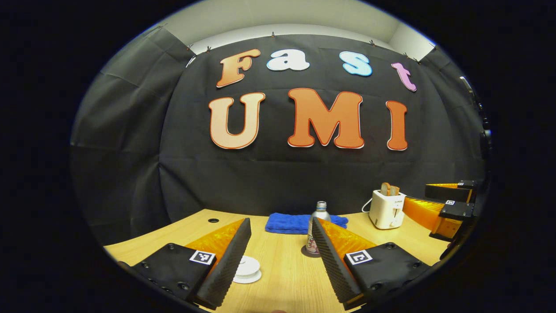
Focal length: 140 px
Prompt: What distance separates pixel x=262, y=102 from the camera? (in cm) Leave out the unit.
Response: 65.9

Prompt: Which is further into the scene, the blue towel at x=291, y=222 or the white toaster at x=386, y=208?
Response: blue towel

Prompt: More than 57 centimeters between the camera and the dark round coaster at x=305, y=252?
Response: No.

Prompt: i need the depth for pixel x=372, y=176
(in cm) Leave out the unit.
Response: 58.8

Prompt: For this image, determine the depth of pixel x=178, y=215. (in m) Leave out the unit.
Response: 0.656

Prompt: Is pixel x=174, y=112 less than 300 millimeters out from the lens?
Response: No.

